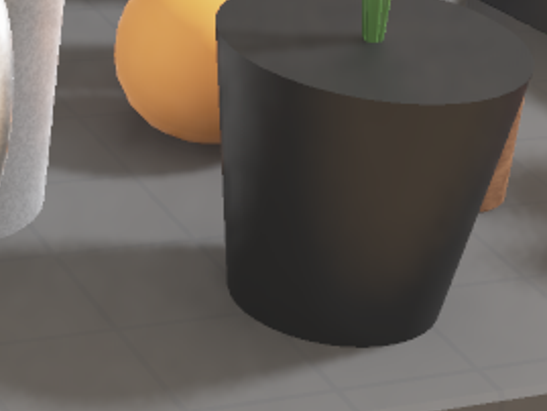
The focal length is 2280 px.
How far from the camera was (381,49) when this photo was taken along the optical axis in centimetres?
62.7

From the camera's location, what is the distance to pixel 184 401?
60.2 centimetres

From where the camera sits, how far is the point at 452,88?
60.8 centimetres

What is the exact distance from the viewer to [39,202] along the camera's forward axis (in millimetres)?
689
